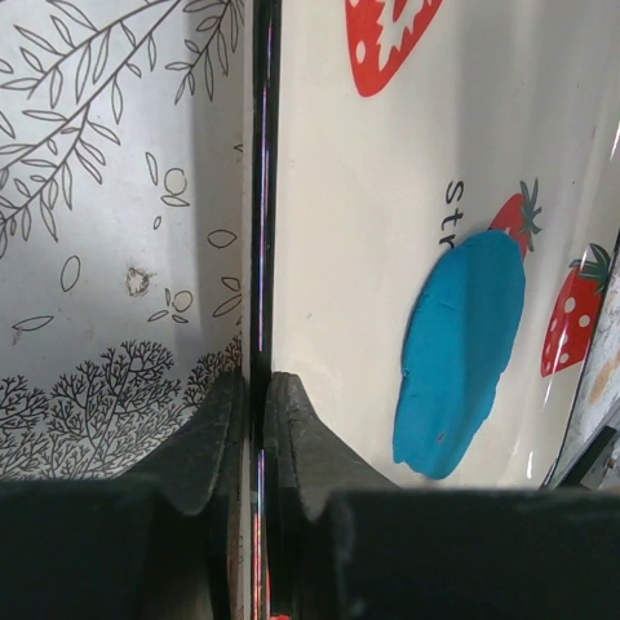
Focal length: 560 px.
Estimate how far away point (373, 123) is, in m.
0.155
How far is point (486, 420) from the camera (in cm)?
28.3
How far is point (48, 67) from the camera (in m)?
0.097
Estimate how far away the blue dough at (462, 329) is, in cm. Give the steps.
Real size ~ 11.1 cm
Edges: (421, 474), (491, 230)
Size in pixels = sqrt((491 - 421)**2 + (474 - 230)**2) = 254 px
Distance = focal length * real size / size in pixels = 560 * 11.1 / 254 = 24.5 cm
